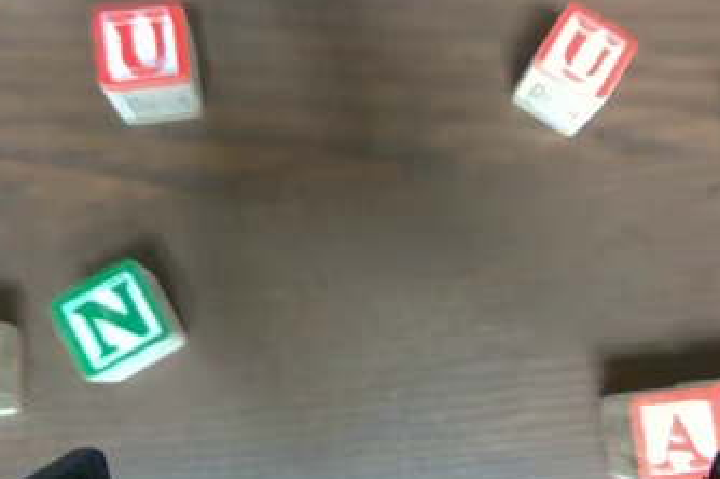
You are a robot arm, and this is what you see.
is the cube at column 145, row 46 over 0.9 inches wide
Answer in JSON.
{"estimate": true}
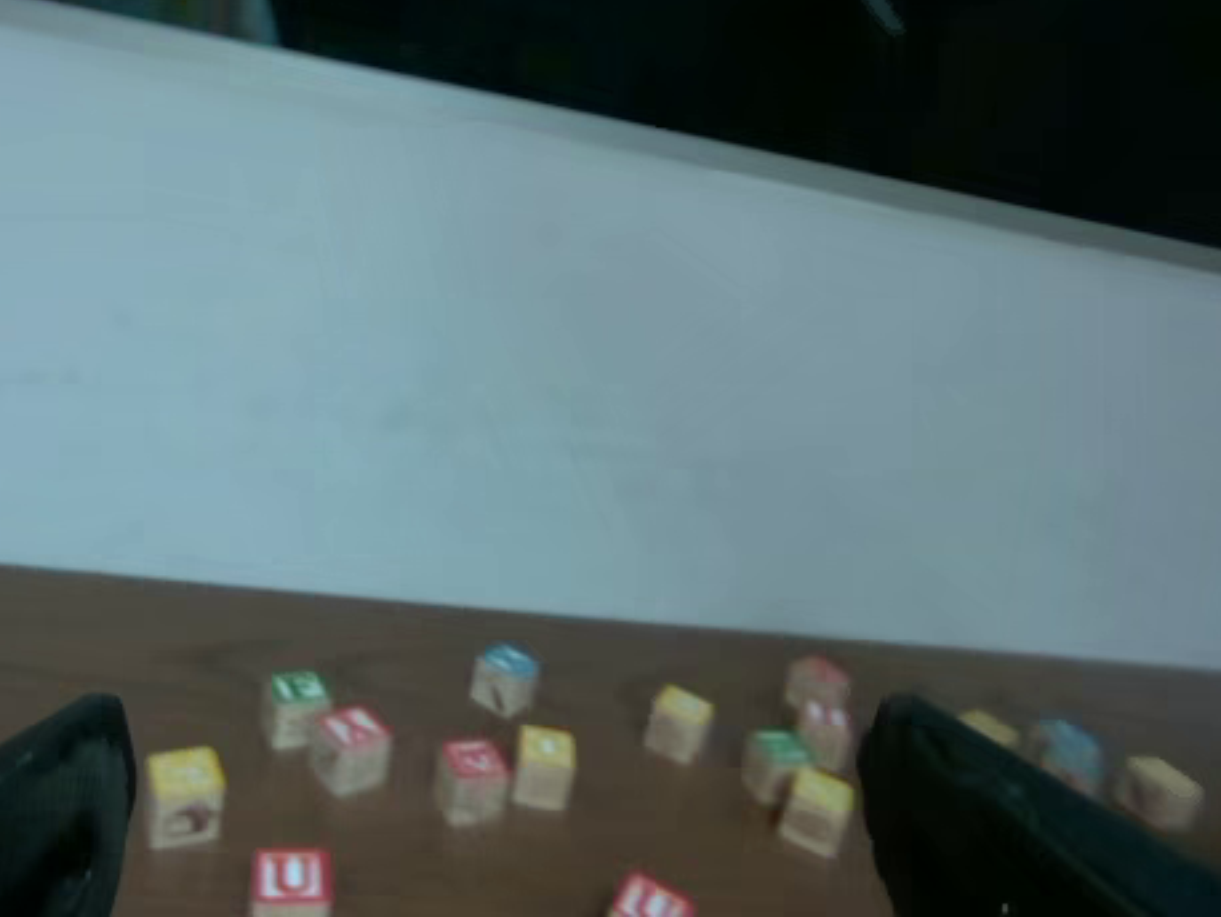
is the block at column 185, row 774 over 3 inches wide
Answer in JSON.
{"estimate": false}
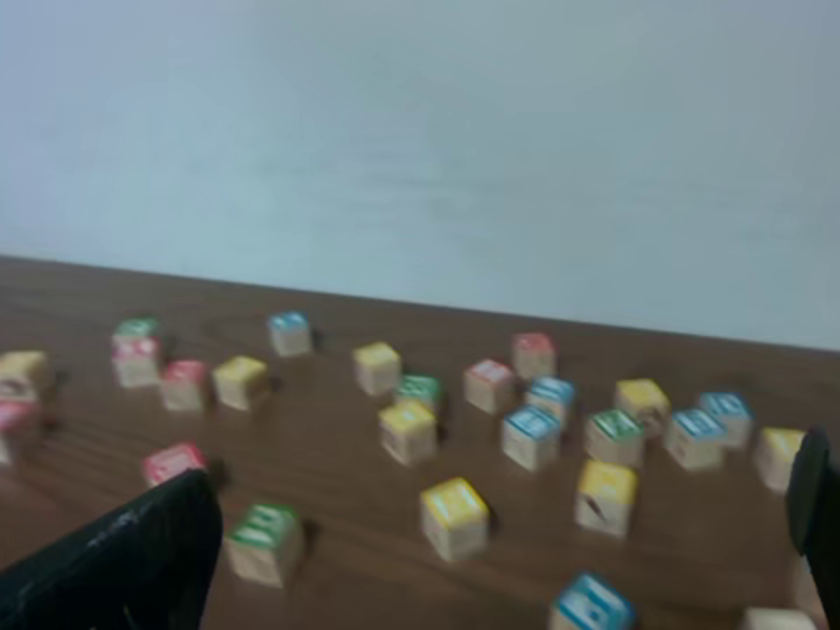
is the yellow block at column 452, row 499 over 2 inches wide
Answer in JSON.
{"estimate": false}
